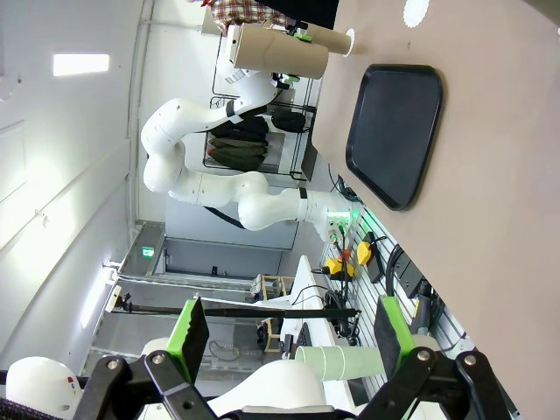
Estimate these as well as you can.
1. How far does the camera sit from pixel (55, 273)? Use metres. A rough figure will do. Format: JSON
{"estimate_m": 2.21}
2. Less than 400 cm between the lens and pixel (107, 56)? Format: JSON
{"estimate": true}
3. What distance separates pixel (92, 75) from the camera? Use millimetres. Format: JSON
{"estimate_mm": 2425}
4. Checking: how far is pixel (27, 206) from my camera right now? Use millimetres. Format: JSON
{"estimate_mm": 1737}
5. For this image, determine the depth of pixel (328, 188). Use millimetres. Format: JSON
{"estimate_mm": 3500}
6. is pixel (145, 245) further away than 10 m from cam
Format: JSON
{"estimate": false}
